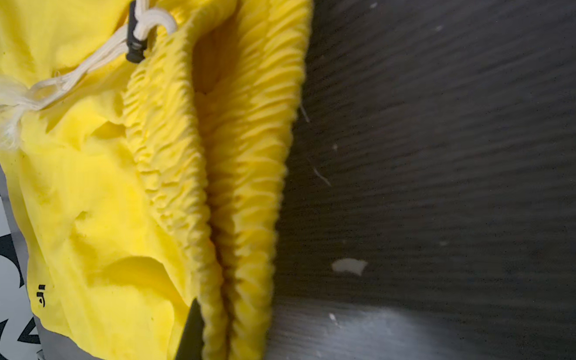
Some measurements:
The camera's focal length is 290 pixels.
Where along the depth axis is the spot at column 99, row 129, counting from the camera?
about 14.3 cm
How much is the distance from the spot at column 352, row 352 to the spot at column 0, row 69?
about 34.1 cm
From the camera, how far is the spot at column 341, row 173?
about 10.1 cm
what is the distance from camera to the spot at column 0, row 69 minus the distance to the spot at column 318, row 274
about 10.5 cm
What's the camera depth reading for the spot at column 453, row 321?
about 9.4 cm
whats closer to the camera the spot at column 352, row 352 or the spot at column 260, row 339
the spot at column 260, row 339
